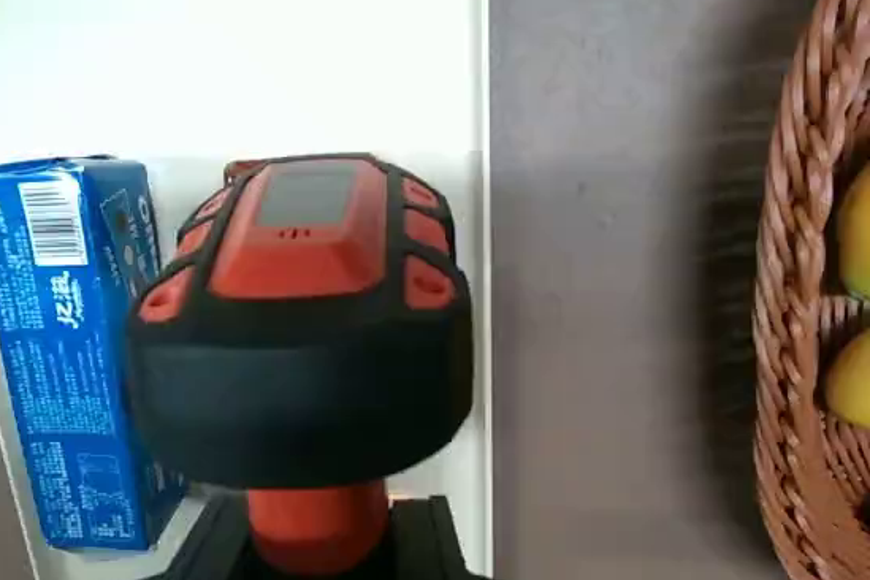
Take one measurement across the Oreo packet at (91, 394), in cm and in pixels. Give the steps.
Actual size ≈ 17.5 cm
Edge pixels: (50, 159), (118, 549)
Size in the image = √((118 − 50)² + (549 − 159)²) = 396 px
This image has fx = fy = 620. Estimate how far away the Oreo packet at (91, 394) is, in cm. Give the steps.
Depth = focal length × actual size ÷ size in the image = 620 × 17.5 ÷ 396 = 27.4 cm
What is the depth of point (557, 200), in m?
0.271
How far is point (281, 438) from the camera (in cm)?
8.2
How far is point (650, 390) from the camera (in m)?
0.290
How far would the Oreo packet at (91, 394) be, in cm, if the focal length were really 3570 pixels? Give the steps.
Depth = focal length × actual size ÷ size in the image = 3570 × 17.5 ÷ 396 = 157.8 cm
